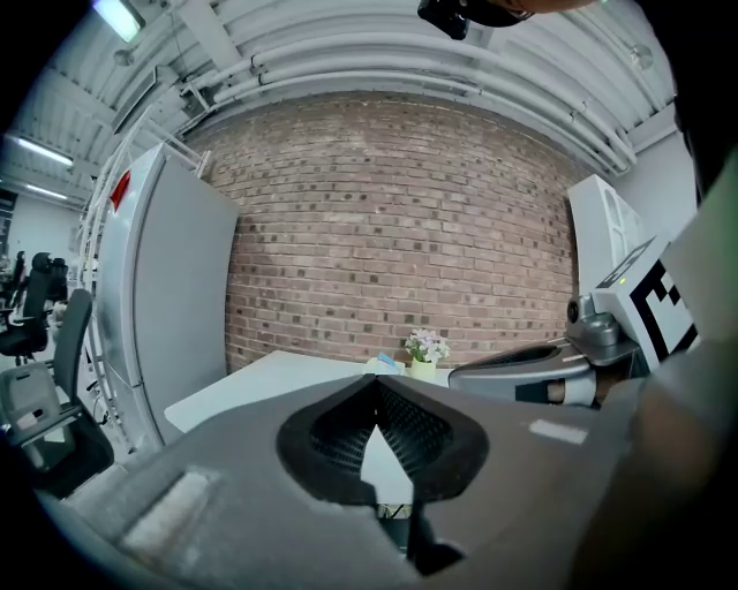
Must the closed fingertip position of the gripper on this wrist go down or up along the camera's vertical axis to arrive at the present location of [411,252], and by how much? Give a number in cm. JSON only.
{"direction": "up", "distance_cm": 23.6}

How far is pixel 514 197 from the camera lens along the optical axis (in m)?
0.769

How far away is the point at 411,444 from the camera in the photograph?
0.065 meters

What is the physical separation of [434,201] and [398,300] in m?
0.528

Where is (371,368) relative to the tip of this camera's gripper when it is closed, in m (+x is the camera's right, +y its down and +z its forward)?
(-0.007, 0.188, 0.413)

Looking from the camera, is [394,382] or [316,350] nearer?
[394,382]

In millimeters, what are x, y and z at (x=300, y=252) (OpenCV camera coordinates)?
(-347, -191, 802)

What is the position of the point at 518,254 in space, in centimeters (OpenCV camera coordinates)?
(79.5, -20.6, 76.9)

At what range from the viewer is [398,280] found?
0.788m

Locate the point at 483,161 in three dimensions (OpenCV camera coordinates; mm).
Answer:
(658, -767, 774)

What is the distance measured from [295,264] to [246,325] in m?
0.440

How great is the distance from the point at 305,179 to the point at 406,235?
0.622 m

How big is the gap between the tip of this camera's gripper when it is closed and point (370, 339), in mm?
701

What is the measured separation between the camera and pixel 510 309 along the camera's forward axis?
0.770 m

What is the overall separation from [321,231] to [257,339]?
2.147 feet

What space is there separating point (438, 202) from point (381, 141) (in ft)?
1.595

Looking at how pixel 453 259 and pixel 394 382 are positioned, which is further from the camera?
pixel 453 259

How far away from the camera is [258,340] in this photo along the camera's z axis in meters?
0.808

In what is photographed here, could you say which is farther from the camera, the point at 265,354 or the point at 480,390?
the point at 265,354

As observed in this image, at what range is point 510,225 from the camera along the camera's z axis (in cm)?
77.1

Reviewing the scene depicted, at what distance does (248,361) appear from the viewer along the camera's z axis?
810 millimetres

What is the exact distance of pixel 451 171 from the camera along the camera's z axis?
2.561 feet

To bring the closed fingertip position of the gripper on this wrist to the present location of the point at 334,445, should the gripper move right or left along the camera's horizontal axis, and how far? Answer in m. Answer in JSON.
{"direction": "left", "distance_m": 0.023}

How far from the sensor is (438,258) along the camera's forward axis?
2.569ft

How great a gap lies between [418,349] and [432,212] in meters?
0.645
